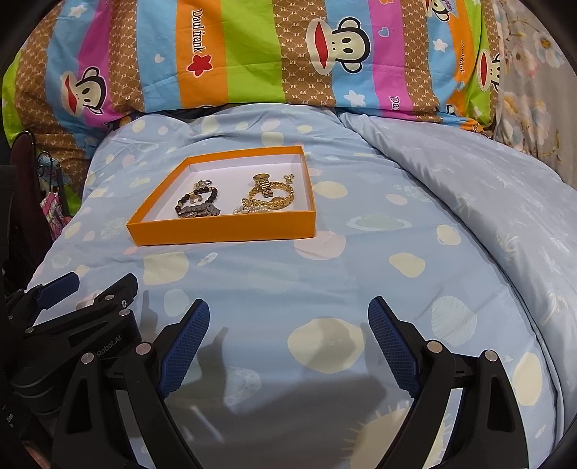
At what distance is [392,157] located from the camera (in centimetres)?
36.4

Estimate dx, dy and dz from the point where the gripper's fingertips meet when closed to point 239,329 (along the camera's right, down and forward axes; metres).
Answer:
(-0.036, 0.024, 0.016)

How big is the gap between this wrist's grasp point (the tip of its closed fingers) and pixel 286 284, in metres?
0.045

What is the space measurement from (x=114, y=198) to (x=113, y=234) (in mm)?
144

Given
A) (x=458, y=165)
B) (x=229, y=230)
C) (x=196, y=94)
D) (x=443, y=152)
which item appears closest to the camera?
(x=229, y=230)

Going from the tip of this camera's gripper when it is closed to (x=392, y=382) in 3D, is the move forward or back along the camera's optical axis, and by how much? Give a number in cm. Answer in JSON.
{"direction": "back", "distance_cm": 1.9}

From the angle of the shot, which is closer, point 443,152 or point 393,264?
point 393,264

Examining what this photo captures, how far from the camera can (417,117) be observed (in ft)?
1.844

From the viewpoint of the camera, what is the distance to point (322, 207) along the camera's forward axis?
0.257 m

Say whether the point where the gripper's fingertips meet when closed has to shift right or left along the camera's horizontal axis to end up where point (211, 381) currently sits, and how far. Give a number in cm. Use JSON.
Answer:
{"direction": "left", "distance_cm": 5.0}

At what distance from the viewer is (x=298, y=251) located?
0.201m

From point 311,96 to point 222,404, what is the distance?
65.9 centimetres

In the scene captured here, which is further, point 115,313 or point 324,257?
point 324,257

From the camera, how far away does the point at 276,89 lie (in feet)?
1.639

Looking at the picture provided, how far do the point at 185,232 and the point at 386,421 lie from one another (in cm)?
22.9

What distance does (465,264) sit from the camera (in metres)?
0.176

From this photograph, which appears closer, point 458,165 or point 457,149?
point 458,165

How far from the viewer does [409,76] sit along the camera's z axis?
501 mm

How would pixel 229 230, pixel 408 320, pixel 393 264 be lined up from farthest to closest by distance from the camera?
pixel 229 230
pixel 393 264
pixel 408 320

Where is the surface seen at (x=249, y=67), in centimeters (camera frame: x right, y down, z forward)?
(-10.8, -46.4, 45.3)

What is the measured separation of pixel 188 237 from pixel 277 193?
128mm

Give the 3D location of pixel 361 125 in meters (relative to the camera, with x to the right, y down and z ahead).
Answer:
(0.177, -0.290, 0.481)

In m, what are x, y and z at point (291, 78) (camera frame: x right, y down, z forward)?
(0.005, -0.447, 0.490)

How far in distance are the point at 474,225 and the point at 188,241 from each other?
325mm

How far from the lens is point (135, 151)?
0.487 metres

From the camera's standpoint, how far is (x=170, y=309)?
15.6cm

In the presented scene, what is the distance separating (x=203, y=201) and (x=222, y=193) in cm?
3.0
